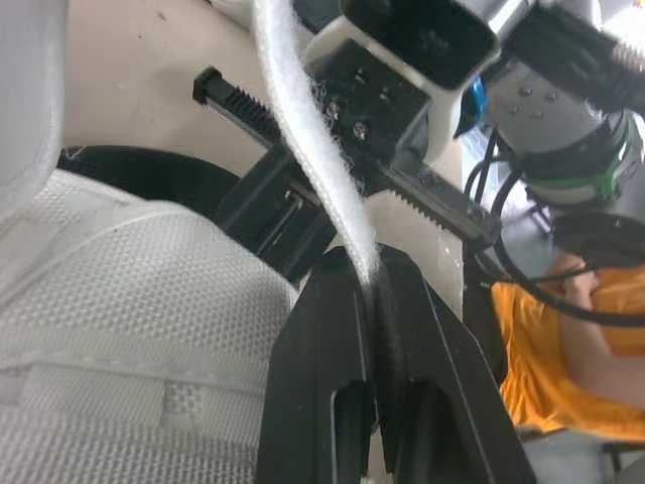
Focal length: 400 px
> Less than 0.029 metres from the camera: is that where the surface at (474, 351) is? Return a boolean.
false
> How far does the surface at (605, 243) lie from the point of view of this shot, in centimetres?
Roughly 23.4 centimetres from the viewpoint.
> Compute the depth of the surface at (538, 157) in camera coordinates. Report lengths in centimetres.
Around 20.6 centimetres.
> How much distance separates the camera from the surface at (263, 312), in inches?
It's about 3.5 inches away.
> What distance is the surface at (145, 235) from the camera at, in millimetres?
It's roughly 82 millimetres from the lens.
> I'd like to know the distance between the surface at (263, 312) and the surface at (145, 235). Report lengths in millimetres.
They're about 30 millimetres apart.
